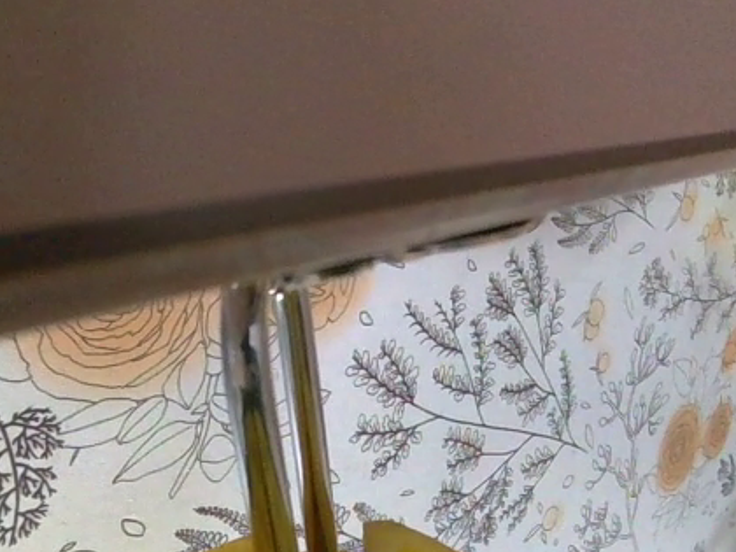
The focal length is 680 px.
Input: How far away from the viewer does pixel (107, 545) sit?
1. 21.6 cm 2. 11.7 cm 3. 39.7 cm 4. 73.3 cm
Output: 2.
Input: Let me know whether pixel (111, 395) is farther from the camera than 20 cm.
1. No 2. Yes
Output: 1.
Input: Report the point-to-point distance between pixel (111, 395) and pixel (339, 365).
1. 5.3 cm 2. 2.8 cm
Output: 1.
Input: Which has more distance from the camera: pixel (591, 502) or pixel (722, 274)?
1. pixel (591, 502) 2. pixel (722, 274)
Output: 2.
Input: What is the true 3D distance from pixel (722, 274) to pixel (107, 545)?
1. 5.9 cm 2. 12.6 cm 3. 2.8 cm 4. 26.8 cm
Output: 4.
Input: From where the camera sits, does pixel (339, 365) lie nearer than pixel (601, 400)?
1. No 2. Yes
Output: 2.
